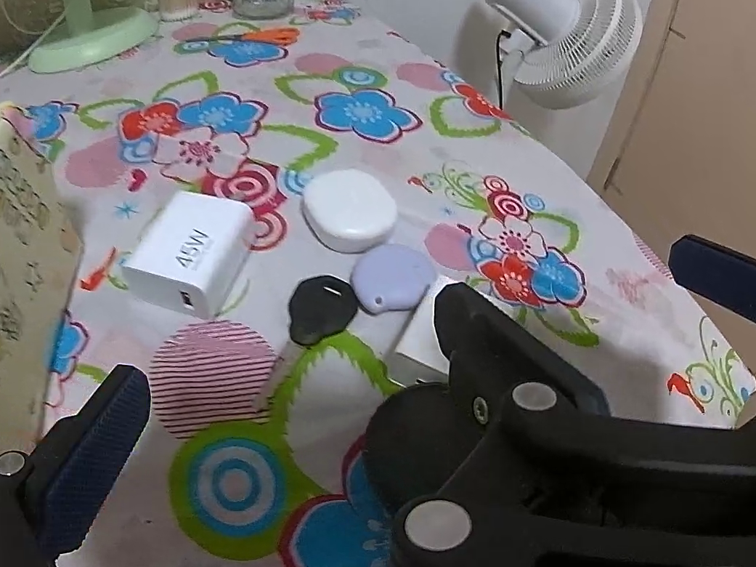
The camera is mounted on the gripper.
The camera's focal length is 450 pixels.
Of the two objects, the lilac round case seen at (392,277) and the white charger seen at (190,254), the one with the shorter real length is the lilac round case.
To place the white charger at the lilac round case seen at (392,277), the robot would have to move it horizontally to the right in the image.
